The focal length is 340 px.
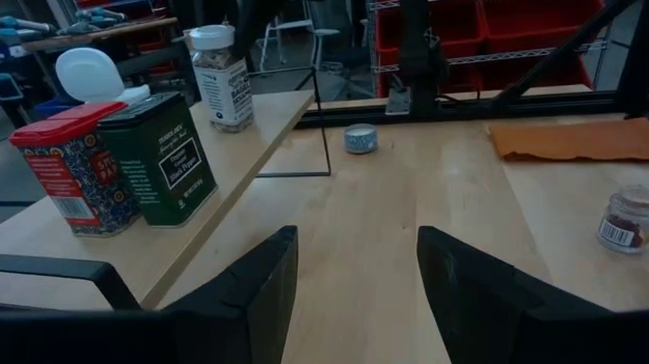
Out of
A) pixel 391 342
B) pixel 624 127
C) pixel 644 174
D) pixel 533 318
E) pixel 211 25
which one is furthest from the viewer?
pixel 624 127

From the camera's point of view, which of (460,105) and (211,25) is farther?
(460,105)

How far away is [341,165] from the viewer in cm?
60.2

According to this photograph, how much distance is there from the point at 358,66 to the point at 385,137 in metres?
2.831

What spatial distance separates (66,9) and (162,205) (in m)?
4.342

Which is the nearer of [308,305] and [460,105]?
[308,305]

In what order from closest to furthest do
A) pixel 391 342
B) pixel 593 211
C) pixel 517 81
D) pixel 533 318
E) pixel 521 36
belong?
pixel 533 318
pixel 391 342
pixel 593 211
pixel 517 81
pixel 521 36

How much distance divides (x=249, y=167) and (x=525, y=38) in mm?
2090

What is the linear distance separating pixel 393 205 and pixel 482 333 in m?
0.410

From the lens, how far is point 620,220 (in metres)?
0.335

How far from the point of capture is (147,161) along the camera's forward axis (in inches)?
8.43

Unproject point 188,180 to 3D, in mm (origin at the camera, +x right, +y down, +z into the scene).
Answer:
(-100, -1, 249)

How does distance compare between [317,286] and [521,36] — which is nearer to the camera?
[317,286]

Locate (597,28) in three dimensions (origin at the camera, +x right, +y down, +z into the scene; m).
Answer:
(0.489, -0.275, 0.592)

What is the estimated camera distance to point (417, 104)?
0.704 meters

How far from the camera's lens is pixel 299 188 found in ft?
1.818

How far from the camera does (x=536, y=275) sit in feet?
1.099

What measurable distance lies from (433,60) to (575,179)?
12.58 inches

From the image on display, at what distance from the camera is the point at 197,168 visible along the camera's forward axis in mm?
261

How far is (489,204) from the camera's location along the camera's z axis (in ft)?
1.453

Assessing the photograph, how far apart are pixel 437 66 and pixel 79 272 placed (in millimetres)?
645

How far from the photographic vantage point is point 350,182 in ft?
1.794

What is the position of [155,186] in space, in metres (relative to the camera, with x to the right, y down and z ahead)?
(-0.112, 0.003, 0.223)
